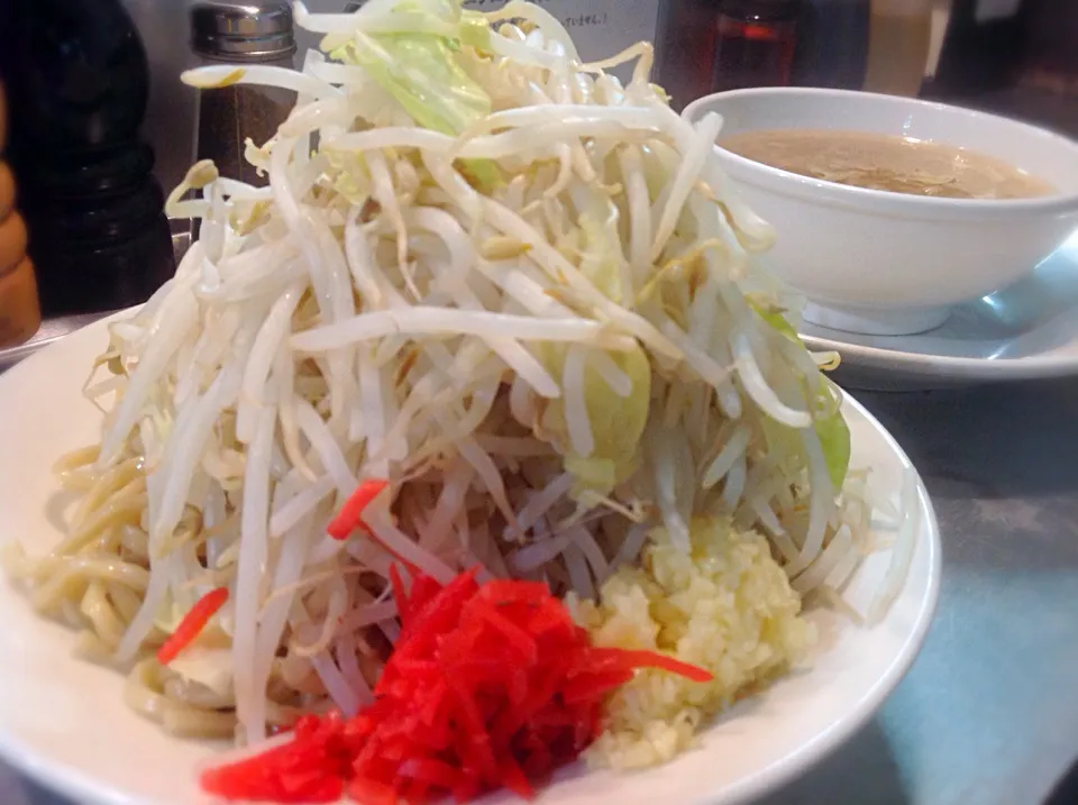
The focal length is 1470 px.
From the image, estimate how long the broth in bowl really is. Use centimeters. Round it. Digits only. 13
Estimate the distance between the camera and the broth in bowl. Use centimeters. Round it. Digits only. 58
